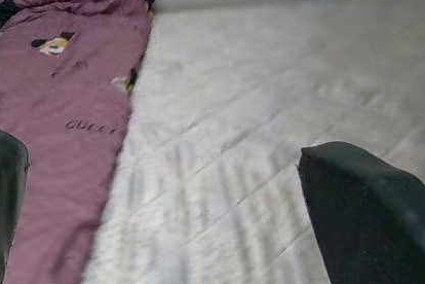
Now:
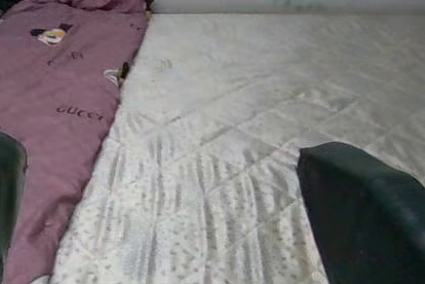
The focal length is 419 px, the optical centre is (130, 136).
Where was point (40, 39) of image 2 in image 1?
[42, 50]
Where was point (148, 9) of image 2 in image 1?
[150, 10]
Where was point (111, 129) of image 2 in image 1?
[125, 142]
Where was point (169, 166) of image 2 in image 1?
[191, 179]
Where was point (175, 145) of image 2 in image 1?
[194, 155]
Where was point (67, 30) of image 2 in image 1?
[69, 38]
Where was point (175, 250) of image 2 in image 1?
[207, 275]
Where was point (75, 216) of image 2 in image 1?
[95, 243]
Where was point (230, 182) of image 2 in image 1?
[258, 193]
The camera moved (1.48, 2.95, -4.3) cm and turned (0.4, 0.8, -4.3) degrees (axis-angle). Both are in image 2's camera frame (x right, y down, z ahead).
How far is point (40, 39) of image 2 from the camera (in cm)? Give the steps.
Same point in image 1: (42, 50)
Lens distortion: small
With the camera's turn undone = (42, 50) rotated by (-0.4, -0.8, 4.3) degrees = (43, 46)
Shift in y = 46 - 39 = 7 px, too small to triangulate
Estimated depth ~ 113.1 cm
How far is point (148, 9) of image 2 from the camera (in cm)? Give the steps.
Same point in image 1: (150, 10)
Lens distortion: small
With the camera's turn undone = (150, 10) rotated by (-0.4, -0.8, 4.3) degrees = (153, 15)
Shift in y = 15 - 9 = 6 px, too small to triangulate
Estimated depth ~ 130.6 cm
